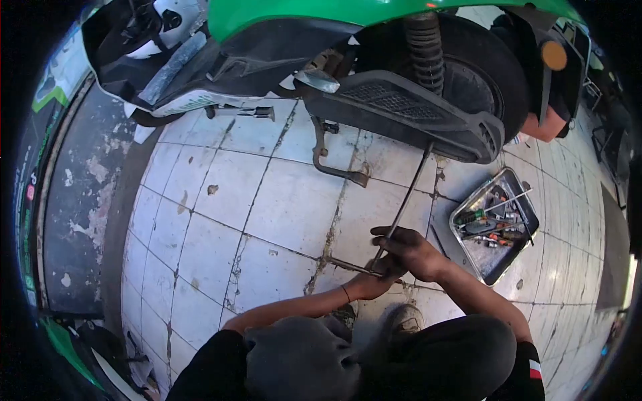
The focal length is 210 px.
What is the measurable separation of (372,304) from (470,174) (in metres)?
0.565

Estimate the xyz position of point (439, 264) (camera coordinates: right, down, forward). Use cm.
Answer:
(18.3, 9.2, 29.6)

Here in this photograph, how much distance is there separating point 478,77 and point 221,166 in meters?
0.921

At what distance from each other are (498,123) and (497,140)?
0.170ft

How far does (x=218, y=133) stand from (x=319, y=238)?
68.9cm

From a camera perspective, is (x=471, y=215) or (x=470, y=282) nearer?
(x=470, y=282)

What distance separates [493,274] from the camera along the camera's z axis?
0.498 meters

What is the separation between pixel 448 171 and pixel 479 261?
332mm

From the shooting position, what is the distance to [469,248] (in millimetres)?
555

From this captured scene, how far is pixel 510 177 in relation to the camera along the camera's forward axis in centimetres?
54.5

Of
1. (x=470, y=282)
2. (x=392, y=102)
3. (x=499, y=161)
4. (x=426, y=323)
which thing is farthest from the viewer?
(x=499, y=161)

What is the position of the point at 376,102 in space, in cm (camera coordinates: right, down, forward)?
(8.5, -19.1, 33.0)

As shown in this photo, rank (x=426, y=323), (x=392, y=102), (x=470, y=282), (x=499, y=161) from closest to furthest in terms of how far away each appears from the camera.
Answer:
(x=470, y=282) < (x=392, y=102) < (x=426, y=323) < (x=499, y=161)

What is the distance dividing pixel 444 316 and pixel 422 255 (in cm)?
38.9

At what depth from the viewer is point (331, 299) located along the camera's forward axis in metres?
0.374

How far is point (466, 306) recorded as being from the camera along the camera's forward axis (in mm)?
269

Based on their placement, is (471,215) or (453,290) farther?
(471,215)

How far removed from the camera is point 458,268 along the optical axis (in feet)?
0.931

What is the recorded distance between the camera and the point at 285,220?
678mm

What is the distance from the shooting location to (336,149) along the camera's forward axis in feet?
2.321

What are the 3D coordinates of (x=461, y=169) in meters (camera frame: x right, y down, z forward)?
(0.477, -0.140, 0.623)

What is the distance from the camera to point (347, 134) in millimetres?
716

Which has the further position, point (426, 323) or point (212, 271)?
point (212, 271)
